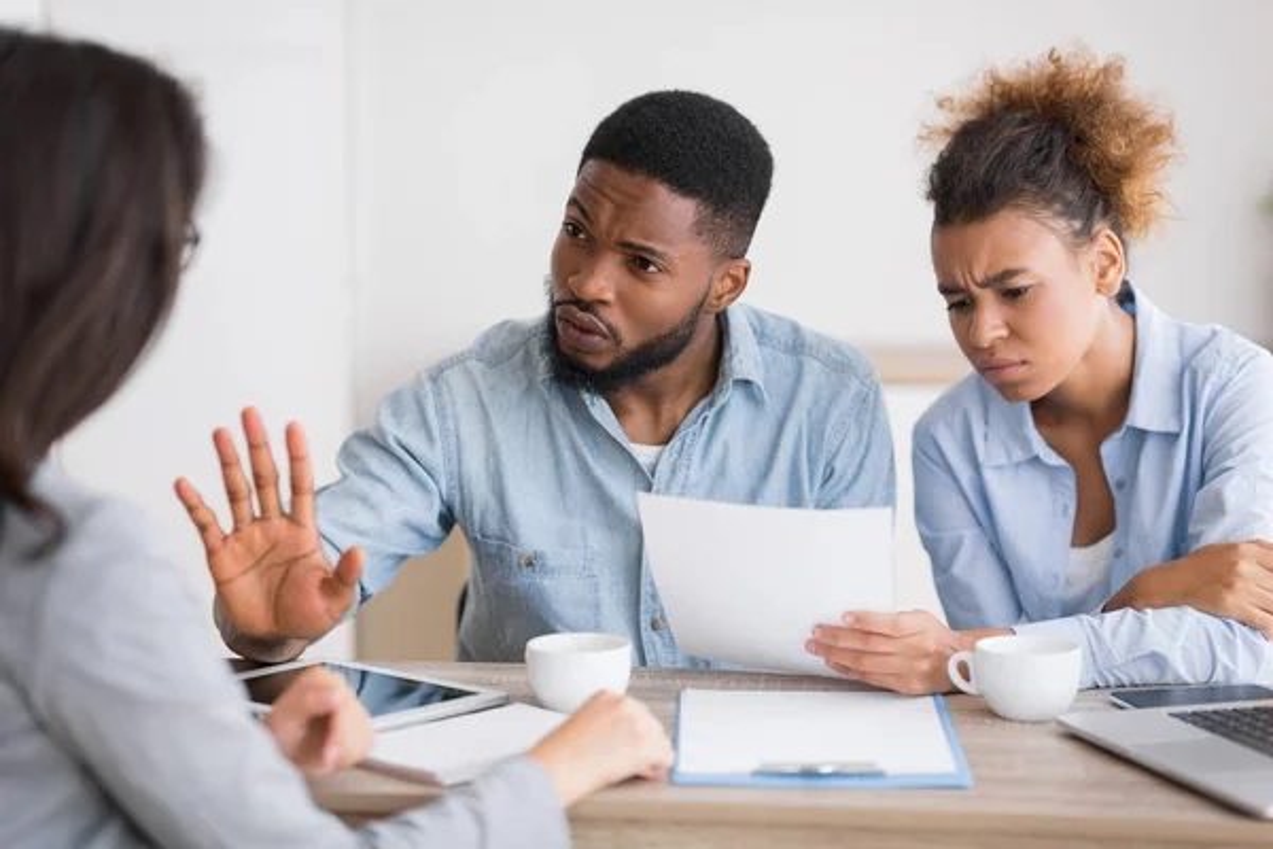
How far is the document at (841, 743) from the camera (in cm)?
131.2
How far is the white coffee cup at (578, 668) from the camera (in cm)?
142.9
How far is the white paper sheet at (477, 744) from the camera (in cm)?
130.0
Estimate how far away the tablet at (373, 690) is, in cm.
146.5
